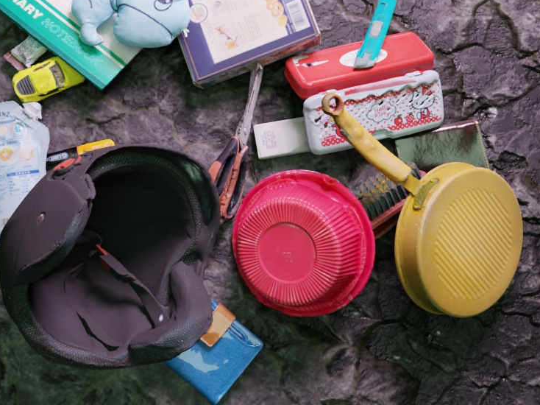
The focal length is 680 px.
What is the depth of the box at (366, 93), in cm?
90.8
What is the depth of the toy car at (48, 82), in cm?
91.4
